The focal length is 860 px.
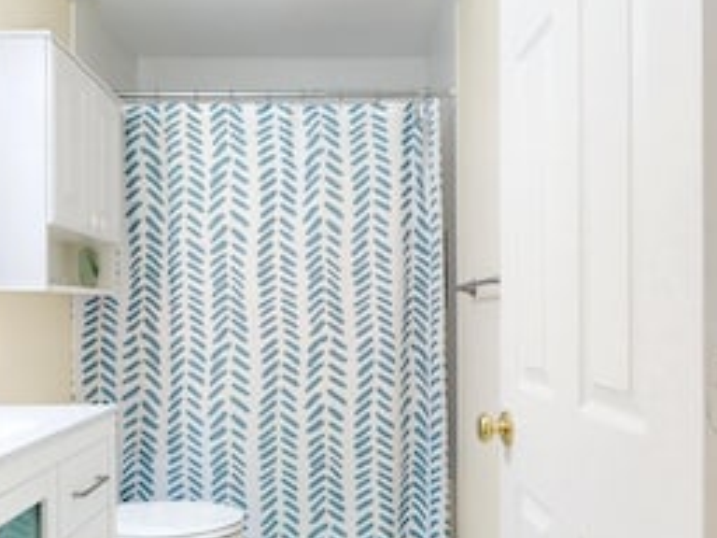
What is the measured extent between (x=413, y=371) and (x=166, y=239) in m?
1.00

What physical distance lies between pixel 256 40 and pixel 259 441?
1.80 metres

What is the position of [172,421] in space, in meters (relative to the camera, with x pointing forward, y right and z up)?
(3.02, -0.66, -0.54)

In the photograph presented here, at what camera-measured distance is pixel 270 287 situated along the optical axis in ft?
10.0

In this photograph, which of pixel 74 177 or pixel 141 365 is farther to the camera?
pixel 141 365

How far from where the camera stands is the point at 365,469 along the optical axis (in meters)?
3.07

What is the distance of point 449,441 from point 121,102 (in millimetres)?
1730

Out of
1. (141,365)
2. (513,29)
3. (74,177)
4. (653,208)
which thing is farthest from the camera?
(141,365)

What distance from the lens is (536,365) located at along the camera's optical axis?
4.52ft

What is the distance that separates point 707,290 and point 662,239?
100 mm

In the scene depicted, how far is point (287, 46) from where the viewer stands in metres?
3.90

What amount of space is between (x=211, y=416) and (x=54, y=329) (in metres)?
0.62

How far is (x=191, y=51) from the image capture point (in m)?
3.99

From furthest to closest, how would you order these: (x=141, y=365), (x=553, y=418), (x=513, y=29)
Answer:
1. (x=141, y=365)
2. (x=513, y=29)
3. (x=553, y=418)

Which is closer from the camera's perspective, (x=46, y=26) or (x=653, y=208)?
(x=653, y=208)

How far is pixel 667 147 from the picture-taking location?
34.2 inches

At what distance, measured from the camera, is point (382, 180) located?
311 centimetres

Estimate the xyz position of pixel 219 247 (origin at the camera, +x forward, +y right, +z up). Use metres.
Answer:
(3.06, -0.50, 0.07)

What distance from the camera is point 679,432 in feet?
2.72

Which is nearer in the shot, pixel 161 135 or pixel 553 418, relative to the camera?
pixel 553 418

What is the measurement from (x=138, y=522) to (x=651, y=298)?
206 cm

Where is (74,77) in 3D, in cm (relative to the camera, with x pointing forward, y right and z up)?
(254, -84, 56)

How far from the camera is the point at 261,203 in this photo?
10.1 feet
